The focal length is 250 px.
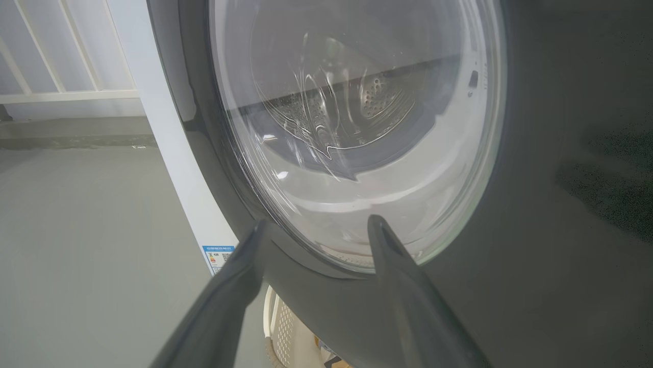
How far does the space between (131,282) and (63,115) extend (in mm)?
1299

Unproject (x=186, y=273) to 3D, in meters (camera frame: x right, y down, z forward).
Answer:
(-0.352, 0.188, 0.633)

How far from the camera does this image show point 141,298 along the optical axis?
57.8 centimetres

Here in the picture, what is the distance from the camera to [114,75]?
43.76 inches

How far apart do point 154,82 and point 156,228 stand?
57.4 cm

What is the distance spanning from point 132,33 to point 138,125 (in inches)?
46.45

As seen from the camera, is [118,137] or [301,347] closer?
[301,347]

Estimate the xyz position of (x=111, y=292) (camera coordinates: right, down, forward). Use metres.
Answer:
(-0.513, 0.221, 0.588)

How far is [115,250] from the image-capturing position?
2.272ft

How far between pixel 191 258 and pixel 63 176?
34.01 inches

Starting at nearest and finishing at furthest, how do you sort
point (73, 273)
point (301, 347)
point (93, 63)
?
point (301, 347)
point (73, 273)
point (93, 63)

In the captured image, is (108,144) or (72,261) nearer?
(72,261)

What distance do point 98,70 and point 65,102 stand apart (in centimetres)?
35.5

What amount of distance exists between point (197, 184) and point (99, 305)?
417 mm

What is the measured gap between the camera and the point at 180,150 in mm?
397

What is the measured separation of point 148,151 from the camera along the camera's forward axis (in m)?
1.207

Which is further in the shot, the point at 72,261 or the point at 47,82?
the point at 47,82

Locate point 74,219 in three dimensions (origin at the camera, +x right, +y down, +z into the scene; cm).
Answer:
(-82.4, 6.3, 79.8)

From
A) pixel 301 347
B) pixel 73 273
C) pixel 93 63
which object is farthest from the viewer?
pixel 93 63

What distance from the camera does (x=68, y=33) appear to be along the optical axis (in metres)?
0.993

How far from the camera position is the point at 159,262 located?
660 millimetres

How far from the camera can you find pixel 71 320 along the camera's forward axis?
0.530m

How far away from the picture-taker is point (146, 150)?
1216 mm
